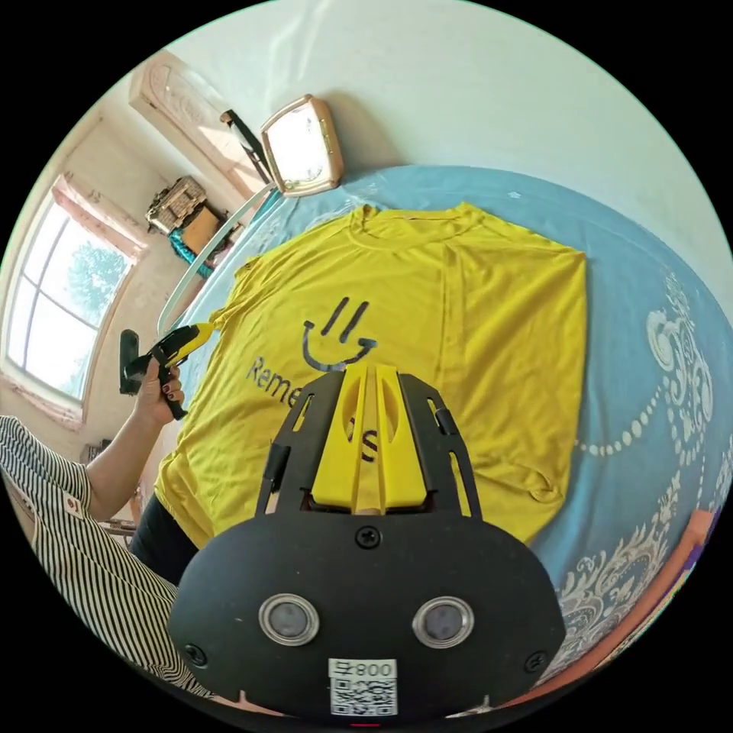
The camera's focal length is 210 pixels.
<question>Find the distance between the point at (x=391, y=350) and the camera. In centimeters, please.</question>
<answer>Roughly 31.1 centimetres</answer>
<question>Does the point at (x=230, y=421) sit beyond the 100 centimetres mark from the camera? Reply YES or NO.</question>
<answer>NO</answer>
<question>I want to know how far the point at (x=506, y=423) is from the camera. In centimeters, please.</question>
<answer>Roughly 21.8 centimetres</answer>
